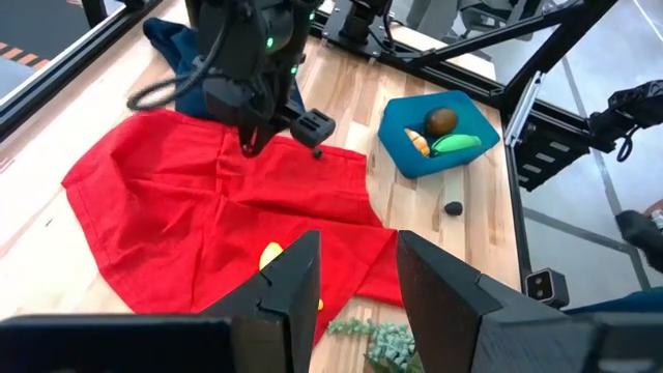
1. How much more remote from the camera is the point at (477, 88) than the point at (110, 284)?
Approximately 39.2 cm
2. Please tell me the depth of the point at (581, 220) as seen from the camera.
Approximately 200.1 cm
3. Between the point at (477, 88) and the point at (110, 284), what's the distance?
Approximately 75.7 cm
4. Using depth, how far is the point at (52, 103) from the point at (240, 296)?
Approximately 55.0 cm
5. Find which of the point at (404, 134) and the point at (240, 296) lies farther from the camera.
The point at (404, 134)
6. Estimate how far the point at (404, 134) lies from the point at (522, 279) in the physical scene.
Approximately 28.6 cm
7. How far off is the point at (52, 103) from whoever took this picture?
Approximately 45.1 cm
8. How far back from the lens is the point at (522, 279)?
Approximately 51.0 cm
